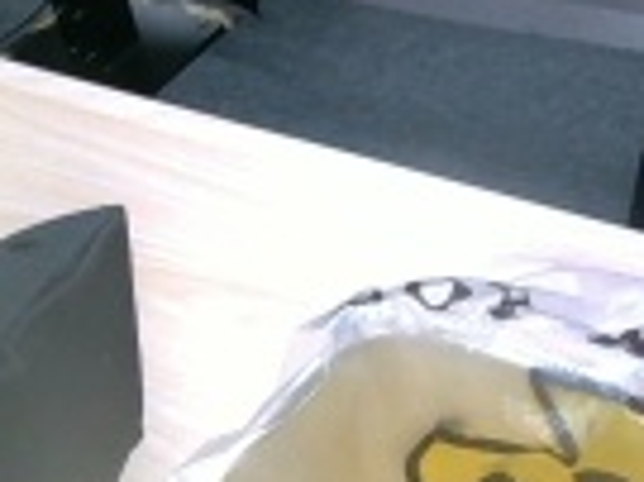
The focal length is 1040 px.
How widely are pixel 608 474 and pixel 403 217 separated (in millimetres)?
279

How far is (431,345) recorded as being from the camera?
0.22 meters

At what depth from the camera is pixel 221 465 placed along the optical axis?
8.33 inches

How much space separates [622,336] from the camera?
22.4 centimetres

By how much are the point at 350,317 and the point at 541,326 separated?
42 millimetres

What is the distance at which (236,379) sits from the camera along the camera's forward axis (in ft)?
1.42

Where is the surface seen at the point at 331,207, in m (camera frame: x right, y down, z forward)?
(0.006, -0.016, 0.498)

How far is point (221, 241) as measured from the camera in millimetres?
493

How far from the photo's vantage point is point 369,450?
24.5cm

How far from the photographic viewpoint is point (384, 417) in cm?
23.7

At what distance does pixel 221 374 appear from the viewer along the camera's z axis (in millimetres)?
436

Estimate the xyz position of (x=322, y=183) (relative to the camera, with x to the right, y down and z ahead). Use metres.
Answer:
(0.002, -0.028, 0.511)

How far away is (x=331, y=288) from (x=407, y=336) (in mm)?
238

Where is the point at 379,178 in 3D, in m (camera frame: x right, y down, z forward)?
(0.029, -0.031, 0.507)

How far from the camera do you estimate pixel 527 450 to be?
0.23 m
